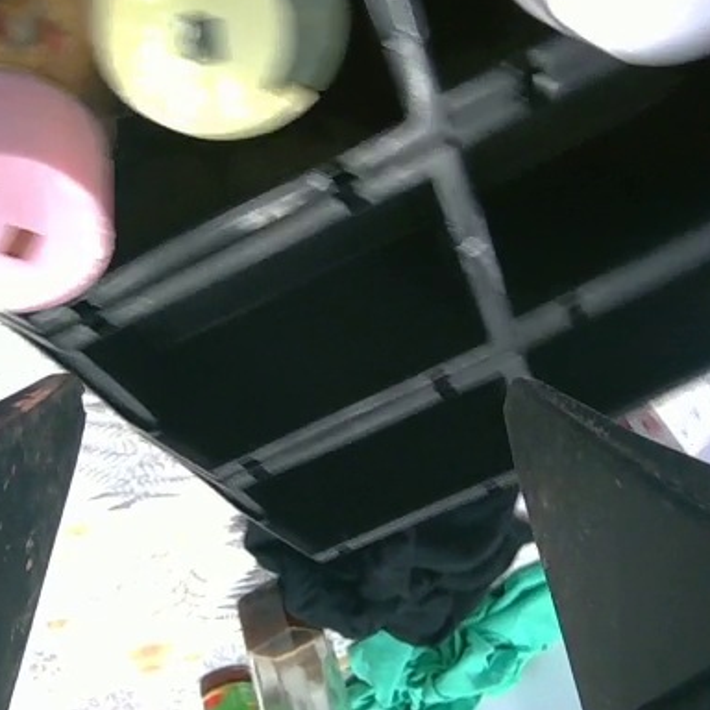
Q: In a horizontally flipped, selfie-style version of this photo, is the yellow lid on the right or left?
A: right
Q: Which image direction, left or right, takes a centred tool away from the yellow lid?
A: right
